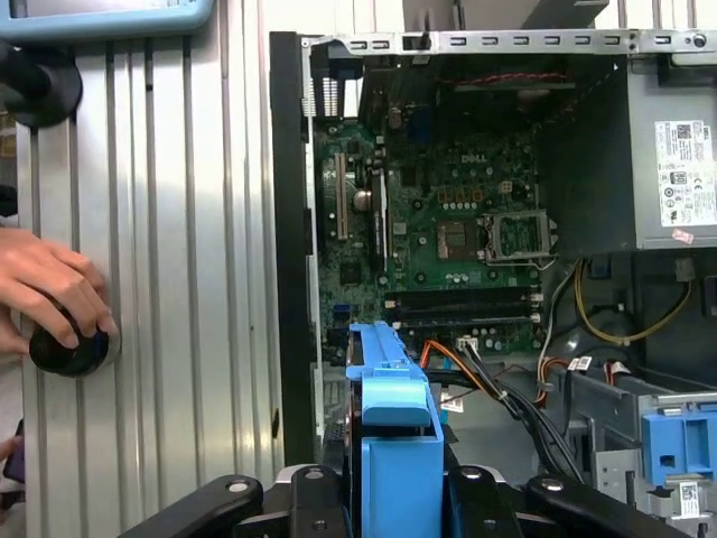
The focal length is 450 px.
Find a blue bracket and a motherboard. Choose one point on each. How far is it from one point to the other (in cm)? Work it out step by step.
Blue bracket: at (152, 22), depth ≈ 43.6 cm
Motherboard: at (434, 230), depth ≈ 45.5 cm
Difference in the image plane ≈ 34.8 cm
Depth difference = 45.5 - 43.6 = 1.9 cm
Total distance = √(difference in the image plane² + depth difference²) = √(34.8² + 1.9²) = 34.9 cm
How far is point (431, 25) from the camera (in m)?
0.463
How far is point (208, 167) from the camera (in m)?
0.467
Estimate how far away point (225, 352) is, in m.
0.462
